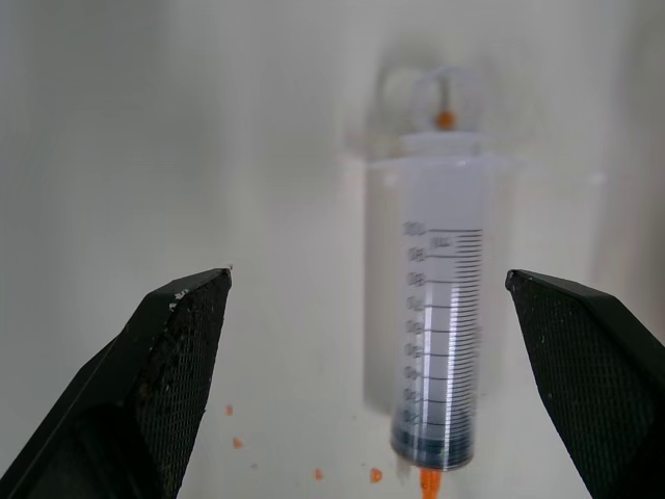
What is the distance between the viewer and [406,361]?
0.170 m

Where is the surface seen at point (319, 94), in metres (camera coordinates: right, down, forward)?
(-0.006, -0.068, 0.180)

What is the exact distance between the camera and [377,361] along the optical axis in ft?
0.639

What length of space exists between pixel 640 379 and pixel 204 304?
0.252ft

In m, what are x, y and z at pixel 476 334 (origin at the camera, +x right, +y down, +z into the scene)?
(0.058, 0.034, 0.166)

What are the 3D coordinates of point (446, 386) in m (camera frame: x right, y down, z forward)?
(0.046, 0.055, 0.164)

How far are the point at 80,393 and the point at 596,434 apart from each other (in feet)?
0.270

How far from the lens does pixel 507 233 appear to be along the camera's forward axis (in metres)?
0.188

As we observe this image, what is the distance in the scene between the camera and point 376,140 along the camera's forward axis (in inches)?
7.19

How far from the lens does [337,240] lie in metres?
0.188

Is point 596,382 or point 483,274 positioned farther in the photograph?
point 483,274

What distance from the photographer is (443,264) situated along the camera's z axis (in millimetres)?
158

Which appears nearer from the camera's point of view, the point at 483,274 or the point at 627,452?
the point at 627,452

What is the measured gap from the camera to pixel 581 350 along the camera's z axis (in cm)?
7.3

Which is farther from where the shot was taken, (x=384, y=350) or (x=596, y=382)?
(x=384, y=350)

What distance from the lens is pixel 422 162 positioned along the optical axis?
0.158 m

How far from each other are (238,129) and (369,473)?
17.4cm

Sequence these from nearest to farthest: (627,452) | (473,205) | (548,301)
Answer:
(627,452), (548,301), (473,205)

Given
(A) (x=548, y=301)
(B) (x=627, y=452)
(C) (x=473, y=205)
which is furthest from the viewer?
(C) (x=473, y=205)

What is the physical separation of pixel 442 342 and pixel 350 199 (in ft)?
0.240

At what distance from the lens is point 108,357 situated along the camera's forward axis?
2.43 inches
